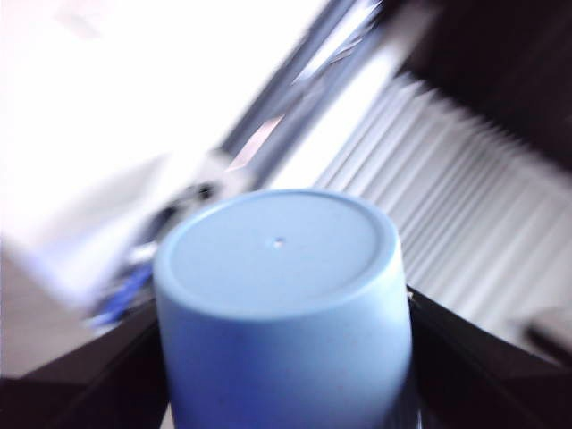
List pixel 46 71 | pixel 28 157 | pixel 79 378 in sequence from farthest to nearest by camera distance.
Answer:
pixel 28 157 → pixel 46 71 → pixel 79 378

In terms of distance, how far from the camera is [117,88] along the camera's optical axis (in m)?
0.913

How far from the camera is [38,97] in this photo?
2.485 ft

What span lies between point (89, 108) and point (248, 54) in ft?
1.897

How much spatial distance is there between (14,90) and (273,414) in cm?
83.0

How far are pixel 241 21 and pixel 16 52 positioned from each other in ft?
2.104

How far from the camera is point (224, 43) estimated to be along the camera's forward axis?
1.147 m

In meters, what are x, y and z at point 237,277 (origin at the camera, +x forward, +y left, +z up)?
(0.085, 0.012, -0.013)

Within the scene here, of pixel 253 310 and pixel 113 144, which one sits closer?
pixel 253 310

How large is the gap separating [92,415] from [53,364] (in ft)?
0.055

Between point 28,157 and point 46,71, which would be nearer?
point 46,71

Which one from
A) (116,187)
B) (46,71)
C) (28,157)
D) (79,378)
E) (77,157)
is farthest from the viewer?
(116,187)

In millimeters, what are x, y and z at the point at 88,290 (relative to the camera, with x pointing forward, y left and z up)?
(1308, 652, -240)

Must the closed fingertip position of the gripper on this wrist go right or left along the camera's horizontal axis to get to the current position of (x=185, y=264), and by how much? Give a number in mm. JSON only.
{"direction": "left", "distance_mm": 23}

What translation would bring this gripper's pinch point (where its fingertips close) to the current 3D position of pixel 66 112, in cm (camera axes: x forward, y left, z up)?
(70.0, 46.1, 23.7)

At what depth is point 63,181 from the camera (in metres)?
0.946

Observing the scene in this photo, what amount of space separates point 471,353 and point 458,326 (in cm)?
1.3

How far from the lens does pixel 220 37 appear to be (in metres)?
1.113

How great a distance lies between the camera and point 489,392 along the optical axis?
3.09 inches

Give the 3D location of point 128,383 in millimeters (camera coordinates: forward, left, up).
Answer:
(88, 36, -37)

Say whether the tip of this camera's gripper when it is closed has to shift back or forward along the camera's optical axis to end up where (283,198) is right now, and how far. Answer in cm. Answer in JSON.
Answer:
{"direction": "back", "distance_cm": 2.6}

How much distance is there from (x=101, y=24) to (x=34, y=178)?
350 millimetres

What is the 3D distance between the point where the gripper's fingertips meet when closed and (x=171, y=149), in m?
1.168

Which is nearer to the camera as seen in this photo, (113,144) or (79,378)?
(79,378)

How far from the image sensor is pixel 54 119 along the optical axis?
0.818 meters

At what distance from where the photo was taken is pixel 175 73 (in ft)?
3.443

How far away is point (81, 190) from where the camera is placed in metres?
1.013
